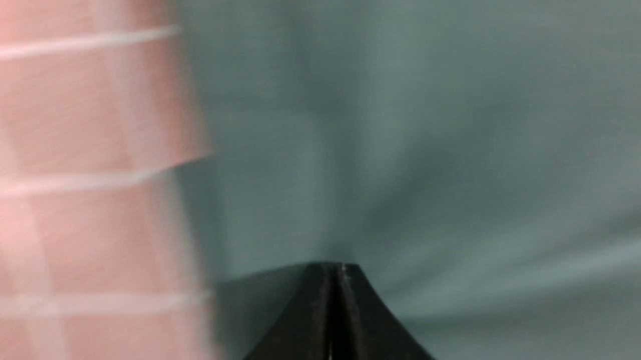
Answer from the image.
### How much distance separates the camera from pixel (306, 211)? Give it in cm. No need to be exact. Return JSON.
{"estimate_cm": 12}

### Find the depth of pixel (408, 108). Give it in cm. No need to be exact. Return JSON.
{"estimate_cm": 11}

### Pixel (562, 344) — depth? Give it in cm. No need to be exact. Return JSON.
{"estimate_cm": 12}

